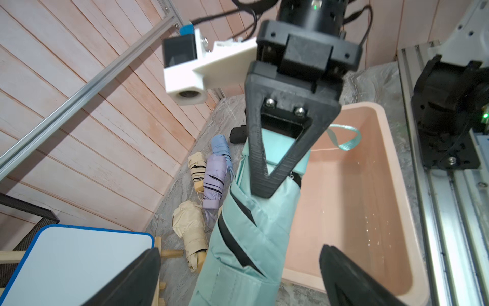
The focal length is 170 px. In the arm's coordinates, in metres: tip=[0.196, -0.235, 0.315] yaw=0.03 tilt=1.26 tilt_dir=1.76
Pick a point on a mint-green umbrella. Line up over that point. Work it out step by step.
Mint-green umbrella: at (254, 239)
Where the gripper would land: (267, 270)
Offset right in the picture ≈ -0.004 m
Offset up in the picture ≈ 0.016 m
Picture right, in the arm's axes = (cos(yaw), sin(yaw)) = (cos(0.03), sin(0.03)) = (1.000, 0.030)
Picture up, in the arm's axes = (-sin(yaw), cos(yaw)) = (-0.030, 1.000)
Move = offset right × picture right + offset up × picture up = -0.004 × (1.000, 0.030) + 0.016 × (-0.030, 1.000) = (-0.004, 0.016) m
New position = tip + move = (0.196, -0.235) + (-0.004, 0.016) = (0.192, -0.219) m
Distance to move = √((-0.004)² + 0.016²) = 0.016 m
Lined up already (within 0.02 m)? 0.016 < 0.02, so yes
